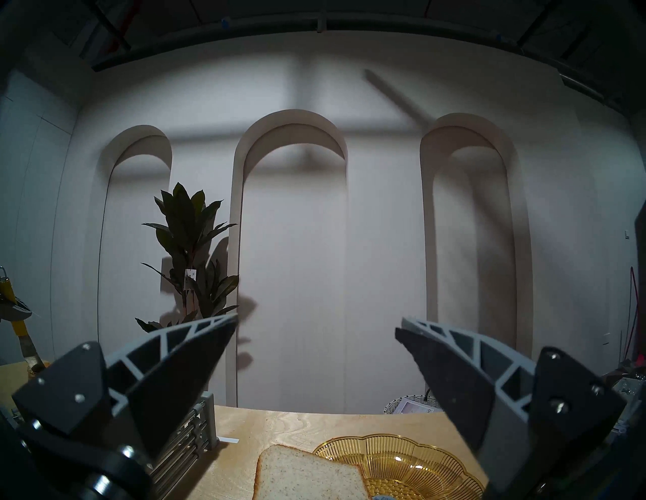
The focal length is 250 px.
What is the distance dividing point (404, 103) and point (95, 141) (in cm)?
258.4

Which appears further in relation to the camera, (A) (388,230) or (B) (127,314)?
(B) (127,314)

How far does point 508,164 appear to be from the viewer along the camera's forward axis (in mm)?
1720

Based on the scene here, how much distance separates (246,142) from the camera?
177.6 centimetres

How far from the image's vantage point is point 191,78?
1780 mm

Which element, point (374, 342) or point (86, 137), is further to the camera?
point (86, 137)

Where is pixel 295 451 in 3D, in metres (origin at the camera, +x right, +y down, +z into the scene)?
(-0.030, 0.244, 0.269)

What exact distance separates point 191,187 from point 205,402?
167.4 centimetres

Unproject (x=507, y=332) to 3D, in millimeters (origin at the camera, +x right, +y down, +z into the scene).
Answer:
(1386, 609, 1639)

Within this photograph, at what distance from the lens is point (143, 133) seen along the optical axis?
186.2 centimetres

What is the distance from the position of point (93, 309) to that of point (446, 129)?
10.680ft

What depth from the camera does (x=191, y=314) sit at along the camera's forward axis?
133.9 centimetres

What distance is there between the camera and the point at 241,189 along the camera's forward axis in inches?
71.37

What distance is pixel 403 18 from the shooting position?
171.4cm

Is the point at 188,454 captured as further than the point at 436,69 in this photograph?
No

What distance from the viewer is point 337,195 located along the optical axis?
1.809 metres

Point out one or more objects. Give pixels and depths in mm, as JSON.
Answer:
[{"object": "bread", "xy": [308, 477], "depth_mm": 237}]

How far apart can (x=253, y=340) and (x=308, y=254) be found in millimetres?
732
